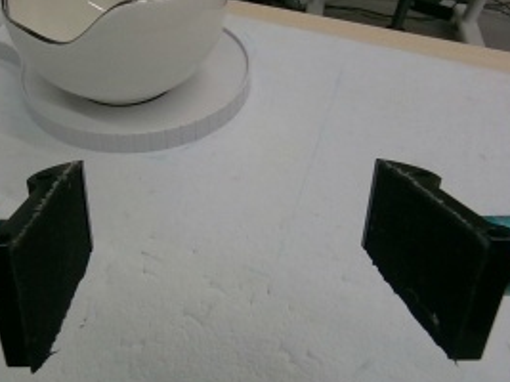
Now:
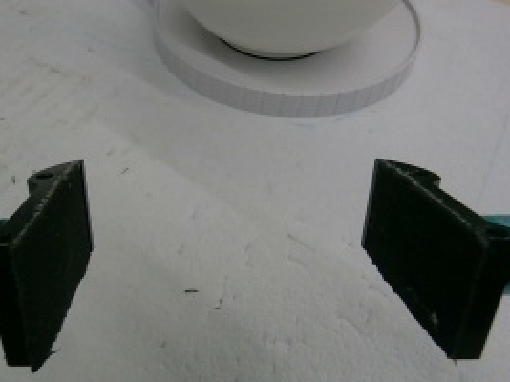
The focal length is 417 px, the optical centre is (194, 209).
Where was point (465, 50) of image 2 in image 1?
[291, 76]
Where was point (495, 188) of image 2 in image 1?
[312, 185]
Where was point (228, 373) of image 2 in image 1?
[91, 377]
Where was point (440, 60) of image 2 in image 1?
[271, 86]
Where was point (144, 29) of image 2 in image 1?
[15, 91]
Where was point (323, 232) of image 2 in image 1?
[172, 244]
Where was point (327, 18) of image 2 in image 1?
[151, 69]
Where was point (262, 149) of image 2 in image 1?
[121, 183]
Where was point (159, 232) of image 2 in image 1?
hidden
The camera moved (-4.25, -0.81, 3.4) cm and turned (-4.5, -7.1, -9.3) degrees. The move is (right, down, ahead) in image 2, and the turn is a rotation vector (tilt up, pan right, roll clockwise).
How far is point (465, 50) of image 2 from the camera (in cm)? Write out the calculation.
Same point in image 1: (291, 76)
Lens distortion: small
Corrected for the turn = (291, 76) rotated by (4.5, 7.1, 9.3) degrees = (376, 56)
Shift in x = 376 - 465 = -89 px
Pixels from centre = 376 - 194 = 182 px
Depth = (focal length * move right - pixels from centre * move ahead) / shift = (417 * (-4.25) - 182 * 3.4) / (-89) = (-1772.25 - 618.8) / (-89) = -2391.05 / (-89) = 26.9 cm
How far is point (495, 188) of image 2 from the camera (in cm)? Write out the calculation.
Same point in image 1: (312, 185)
Lens distortion: small
Corrected for the turn = (312, 185) rotated by (4.5, 7.1, 9.3) degrees = (376, 175)
Shift in x = 376 - 495 = -119 px
Pixels from centre = 376 - 194 = 182 px
Depth = (focal length * move right - pixels from centre * move ahead) / shift = (417 * (-4.25) - 182 * 3.4) / (-119) = (-1772.25 - 618.8) / (-119) = -2391.05 / (-119) = 20.1 cm
